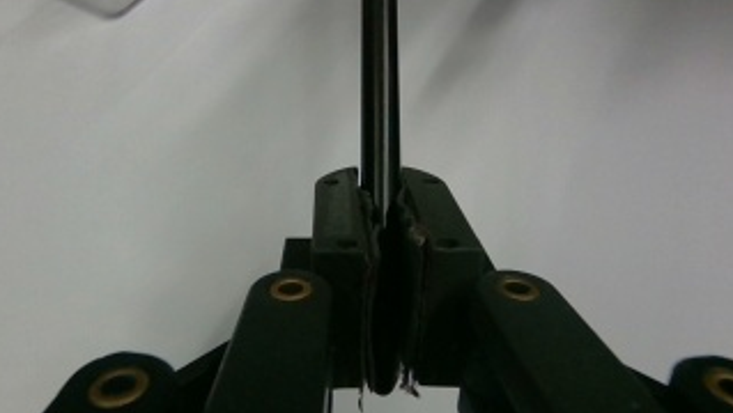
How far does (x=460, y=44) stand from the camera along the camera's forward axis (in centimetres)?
25.6

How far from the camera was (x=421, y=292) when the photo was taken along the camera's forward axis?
7.6cm

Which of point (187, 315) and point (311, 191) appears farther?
point (311, 191)

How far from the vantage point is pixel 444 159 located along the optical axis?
219 mm

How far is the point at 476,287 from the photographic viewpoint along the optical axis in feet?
0.239

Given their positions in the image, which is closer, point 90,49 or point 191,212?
point 191,212

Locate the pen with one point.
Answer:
[377,58]

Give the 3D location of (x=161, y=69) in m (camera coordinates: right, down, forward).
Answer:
(-0.100, -0.067, 0.236)

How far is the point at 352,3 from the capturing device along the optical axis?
0.268 metres

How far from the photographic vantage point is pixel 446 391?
17.0cm

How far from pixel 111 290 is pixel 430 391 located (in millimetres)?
120

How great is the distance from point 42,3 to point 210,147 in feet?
0.474

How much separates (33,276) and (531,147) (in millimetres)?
210

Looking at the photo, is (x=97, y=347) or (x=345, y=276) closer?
(x=345, y=276)

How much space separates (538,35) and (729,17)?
0.356 feet

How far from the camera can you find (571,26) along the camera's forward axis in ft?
0.882

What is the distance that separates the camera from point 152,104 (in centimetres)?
22.4

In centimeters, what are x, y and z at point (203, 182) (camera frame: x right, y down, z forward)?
(-6.8, -1.0, 20.4)
